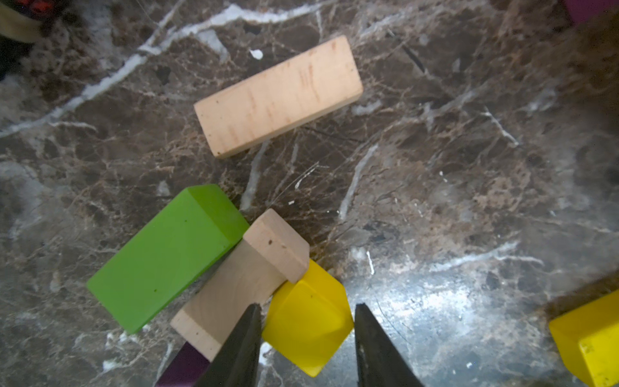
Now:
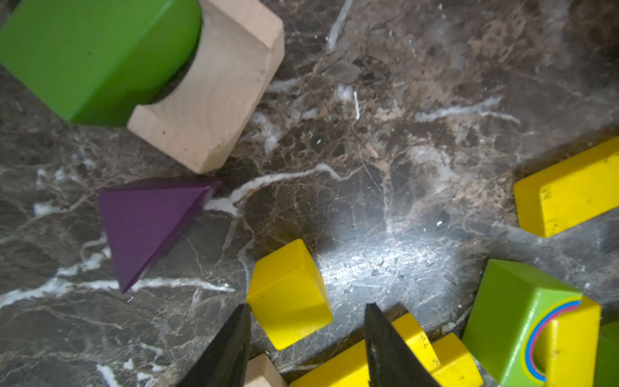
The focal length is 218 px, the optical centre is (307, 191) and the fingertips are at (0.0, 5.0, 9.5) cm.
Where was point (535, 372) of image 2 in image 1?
out of view
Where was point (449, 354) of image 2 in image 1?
out of view
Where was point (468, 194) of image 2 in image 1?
[497, 335]
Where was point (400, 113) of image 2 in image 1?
[414, 265]
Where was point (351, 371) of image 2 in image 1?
out of view
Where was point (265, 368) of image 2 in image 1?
out of view
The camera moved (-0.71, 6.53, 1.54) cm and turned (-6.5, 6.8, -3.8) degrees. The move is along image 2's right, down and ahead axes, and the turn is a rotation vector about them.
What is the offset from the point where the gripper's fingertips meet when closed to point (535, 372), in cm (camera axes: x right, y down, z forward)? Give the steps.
Match in image 1: out of view, so can't triangulate
Depth: about 11.8 cm
Right of the camera: about 12.4 cm
Down from the camera: about 9.2 cm
Offset = (right, down, depth) - fingertips = (12.4, 9.2, 11.8) - (0.0, 5.0, 9.5) = (12.4, 4.2, 2.3) cm
Between the fingers? no
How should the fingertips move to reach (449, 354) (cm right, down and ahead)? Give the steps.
Match in image 1: out of view, so can't triangulate
Depth: about 13.2 cm
Right of the camera: about 8.7 cm
Down from the camera: about 9.3 cm
Offset = (right, down, depth) - fingertips = (8.7, 9.3, 13.2) - (0.0, 5.0, 9.5) = (8.7, 4.3, 3.7) cm
Between the fingers? no
